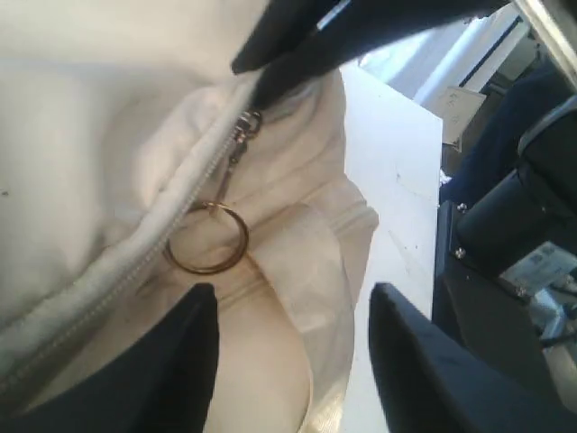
depth from camera for the point at (x=364, y=112)
In centimeters, please. Answer: Somewhere near 56cm.
From the camera, how far is the point at (x=121, y=413) (centimeters)? Answer: The depth is 6cm.
Could you work out the distance between the point at (x=461, y=130) and the point at (x=445, y=105) (centimeters)? Answer: ~18cm
